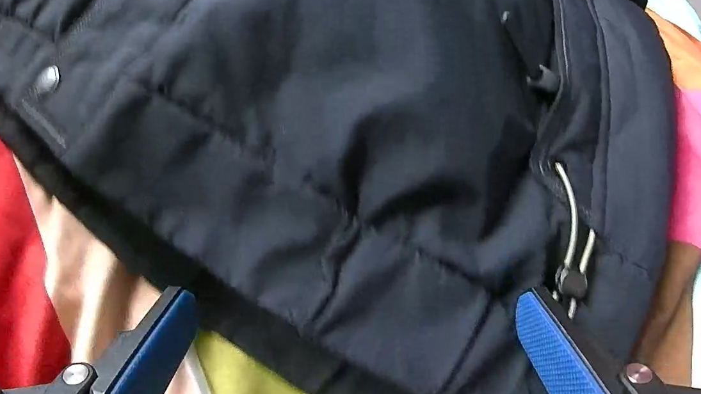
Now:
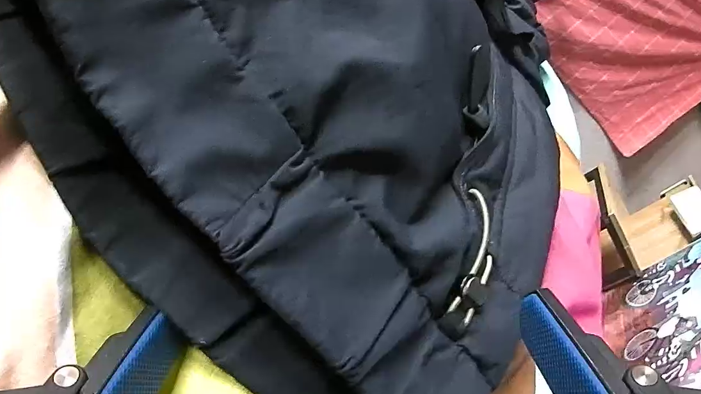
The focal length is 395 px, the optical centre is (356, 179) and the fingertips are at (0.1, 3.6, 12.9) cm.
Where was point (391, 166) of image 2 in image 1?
[441, 195]
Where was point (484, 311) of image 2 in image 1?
[591, 295]
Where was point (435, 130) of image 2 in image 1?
[479, 136]
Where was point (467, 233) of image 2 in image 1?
[550, 225]
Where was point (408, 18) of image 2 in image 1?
[410, 35]
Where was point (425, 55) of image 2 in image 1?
[440, 65]
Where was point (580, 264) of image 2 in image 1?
out of view
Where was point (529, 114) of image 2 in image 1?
[618, 33]
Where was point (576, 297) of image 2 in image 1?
out of view
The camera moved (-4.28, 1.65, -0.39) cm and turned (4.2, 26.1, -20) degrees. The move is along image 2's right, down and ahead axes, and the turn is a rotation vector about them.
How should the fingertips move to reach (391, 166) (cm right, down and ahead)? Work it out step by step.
Same point in image 1: (441, 195)
Lens distortion: small
Corrected for the turn = (441, 195) rotated by (-4.2, -26.1, 20) degrees = (245, 221)
Parallax in x = 245 - 391 = -146 px
Pixels from centre = 245 - 356 = -111 px
Depth = (focal length * move right - pixels from centre * move ahead) / parallax = (395 * (-4.28) - (-111) * (-0.39)) / (-146) = (-1690.6 - 43.29) / (-146) = -1733.89 / (-146) = 11.9 cm
Right of the camera = (x - centre x) * depth / focal length = (391 - 356) * 11.9 / 395 = 1.1 cm
Down from the camera = (y - centre y) * depth / focal length = (166 - 179) * 11.9 / 395 = -0.4 cm
Offset = (right, down, depth) - fingertips = (1.1, -0.4, 11.9) - (0.1, 3.6, 12.9) = (1.0, -4.0, -1.0) cm
Between the fingers? no
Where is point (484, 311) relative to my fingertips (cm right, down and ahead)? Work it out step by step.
Same point in image 1: (591, 295)
Lens distortion: too large to triangulate
Estimated depth ≈ 14.4 cm
Right of the camera ≈ 5.1 cm
Down from the camera ≈ 5.2 cm
Offset = (right, down, depth) - fingertips = (5.1, 5.2, 14.4) - (0.1, 3.6, 12.9) = (5.0, 1.6, 1.5) cm
Between the fingers? no
